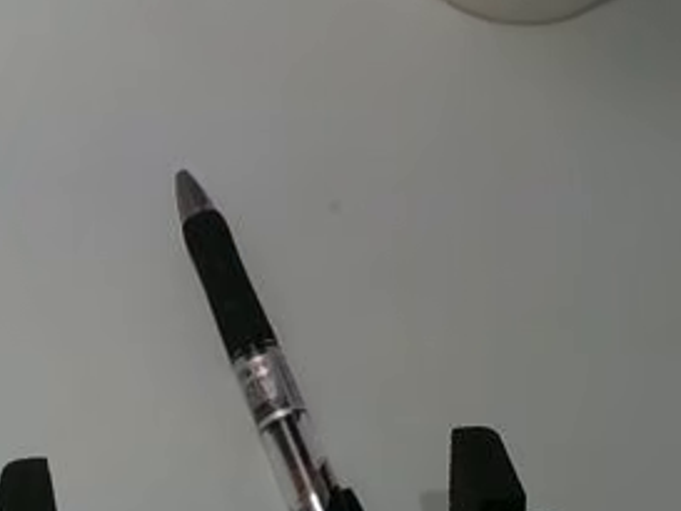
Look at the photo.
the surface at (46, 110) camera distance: 28.7 centimeters
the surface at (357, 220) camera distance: 28.1 centimeters
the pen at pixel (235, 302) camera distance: 25.2 centimeters
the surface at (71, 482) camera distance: 23.5 centimeters
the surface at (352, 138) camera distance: 29.4 centimeters
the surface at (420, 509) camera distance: 24.3 centimeters
